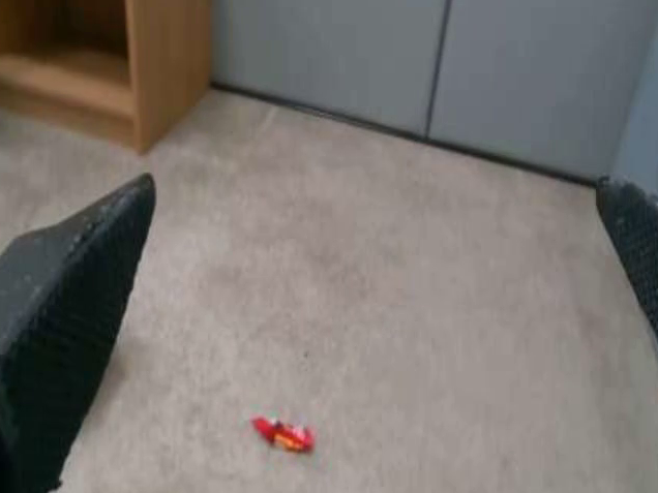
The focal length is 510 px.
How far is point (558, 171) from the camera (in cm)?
118.4
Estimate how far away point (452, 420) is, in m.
0.656
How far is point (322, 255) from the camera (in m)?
0.872
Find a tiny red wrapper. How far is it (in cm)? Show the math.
Location: (282, 434)
Edge pixels: (254, 427), (315, 443)
Size in pixels = √((315 − 254)² + (443 − 427)²) = 63 px
Physical size ≈ 7.5 cm
Distance = focal length × physical size ÷ size in pixels = 510 × 7.5 ÷ 63 = 60.7 cm
